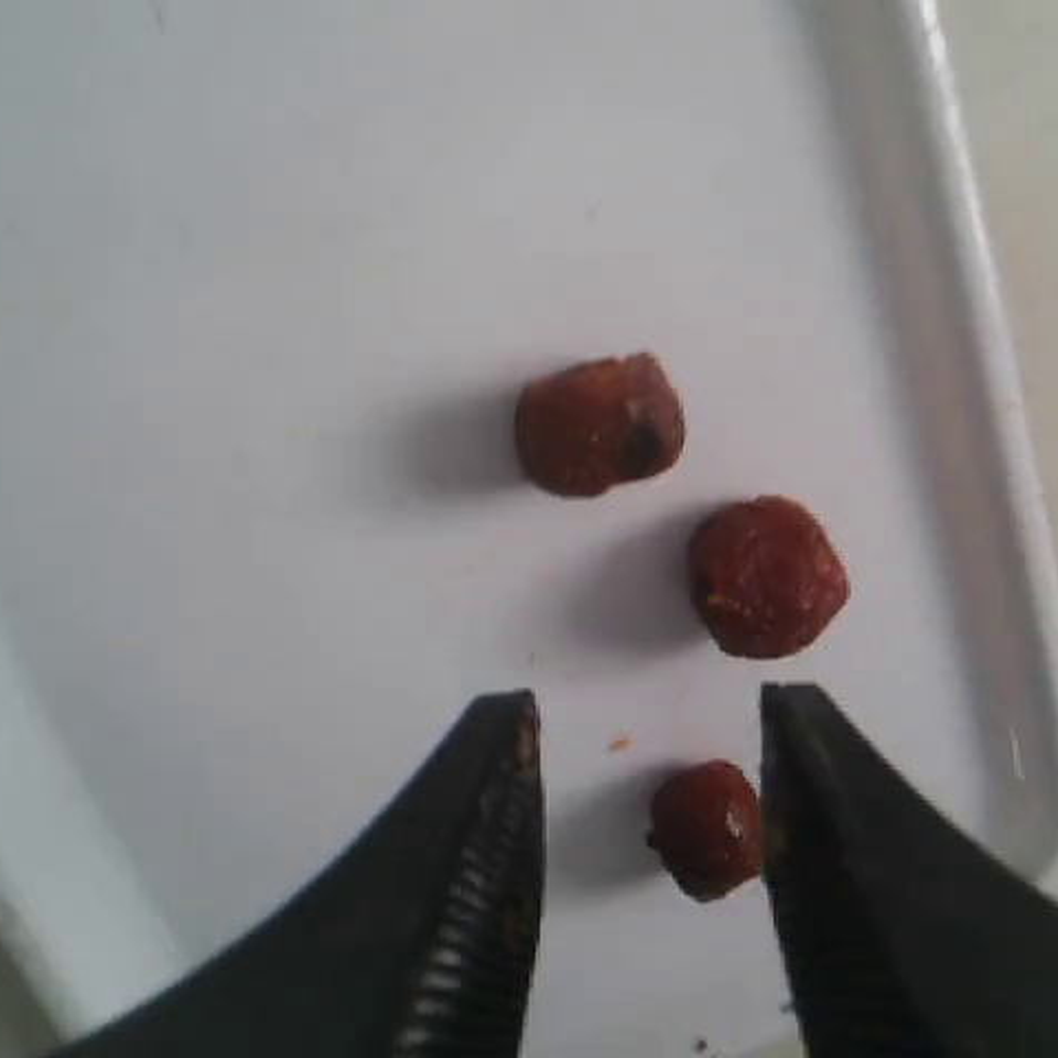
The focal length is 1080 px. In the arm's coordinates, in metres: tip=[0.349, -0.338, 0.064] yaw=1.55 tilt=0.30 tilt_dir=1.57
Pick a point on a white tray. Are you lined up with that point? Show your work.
White tray: pixel (263, 254)
Going straight down, the gripper lands at: (515, 517)
Gap right in the image ≈ -0.037 m
Gap up in the image ≈ 0.045 m
Image right, in the arm's axes = (cos(yaw), sin(yaw)) = (cos(1.55), sin(1.55)) = (0.021, 1.000)
Image up, in the arm's axes = (-sin(yaw), cos(yaw)) = (-1.000, 0.021)
Move = gap right × image right + gap up × image up = -0.037 × (0.021, 1.000) + 0.045 × (-1.000, 0.021) = (-0.046, -0.036) m
Target = tip + move = (0.349, -0.338) + (-0.046, -0.036) = (0.303, -0.374) m
Distance to move = √((-0.046)² + (-0.036)²) = 0.058 m
Lined up (within 0.02 m)? 0.058 ≥ 0.02, so no
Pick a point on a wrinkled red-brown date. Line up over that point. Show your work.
Wrinkled red-brown date: pixel (765, 567)
Going straight down, the gripper lands at: (515, 517)
Gap right in the image ≈ 0.037 m
Gap up in the image ≈ -0.005 m
Image right, in the arm's axes = (cos(yaw), sin(yaw)) = (cos(1.55), sin(1.55)) = (0.021, 1.000)
Image up, in the arm's axes = (-sin(yaw), cos(yaw)) = (-1.000, 0.021)
Move = gap right × image right + gap up × image up = 0.037 × (0.021, 1.000) + (-0.005) × (-1.000, 0.021) = (0.006, 0.037) m
Target = tip + move = (0.349, -0.338) + (0.006, 0.037) = (0.355, -0.301) m
Distance to move = √(0.006² + 0.037²) = 0.037 m
Already lined up (within 0.02 m)? 0.037 ≥ 0.02, so no
